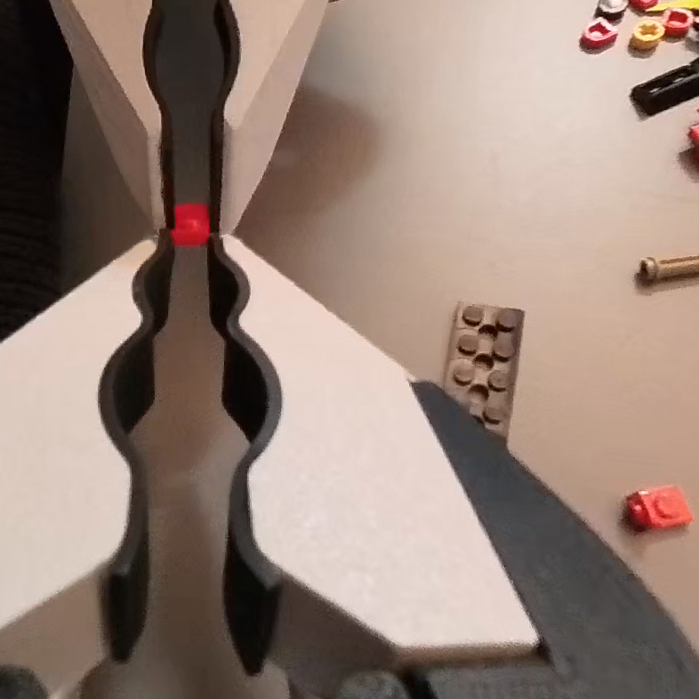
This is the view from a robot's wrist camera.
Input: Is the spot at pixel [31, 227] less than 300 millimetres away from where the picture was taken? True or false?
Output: true
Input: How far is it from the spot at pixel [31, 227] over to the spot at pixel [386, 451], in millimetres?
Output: 126 millimetres
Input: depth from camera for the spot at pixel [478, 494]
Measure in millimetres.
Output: 84 millimetres
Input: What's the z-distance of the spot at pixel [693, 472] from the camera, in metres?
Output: 0.183 metres
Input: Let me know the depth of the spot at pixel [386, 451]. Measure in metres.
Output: 0.087 metres
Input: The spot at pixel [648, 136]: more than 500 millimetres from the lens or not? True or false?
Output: false
